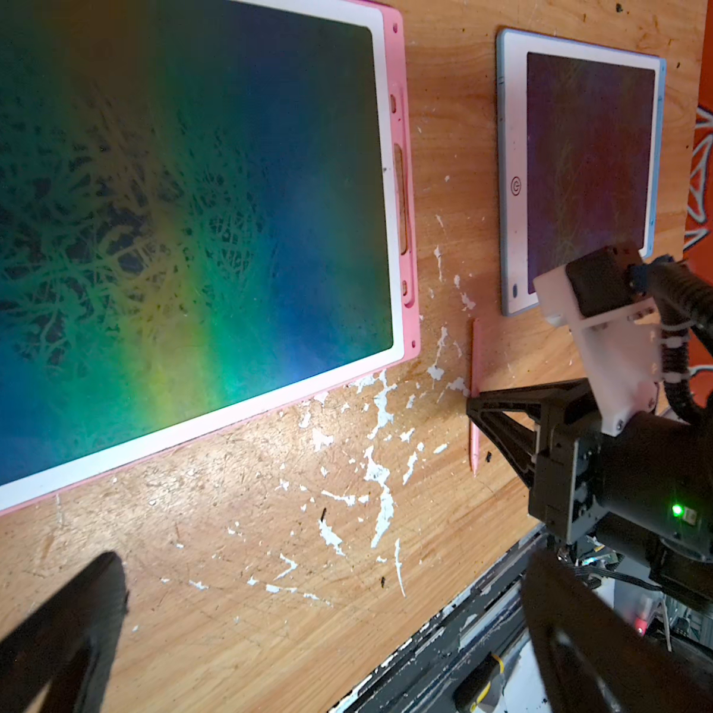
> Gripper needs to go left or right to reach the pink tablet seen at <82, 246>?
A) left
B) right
A) left
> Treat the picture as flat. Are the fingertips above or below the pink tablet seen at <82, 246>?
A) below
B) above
A) below
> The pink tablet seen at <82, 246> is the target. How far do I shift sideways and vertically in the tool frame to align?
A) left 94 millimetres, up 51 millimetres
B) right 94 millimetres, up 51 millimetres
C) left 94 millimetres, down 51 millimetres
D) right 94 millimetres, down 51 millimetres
A) left 94 millimetres, up 51 millimetres
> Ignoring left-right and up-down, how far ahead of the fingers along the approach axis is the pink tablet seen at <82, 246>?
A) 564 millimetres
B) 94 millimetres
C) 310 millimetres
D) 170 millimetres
B) 94 millimetres
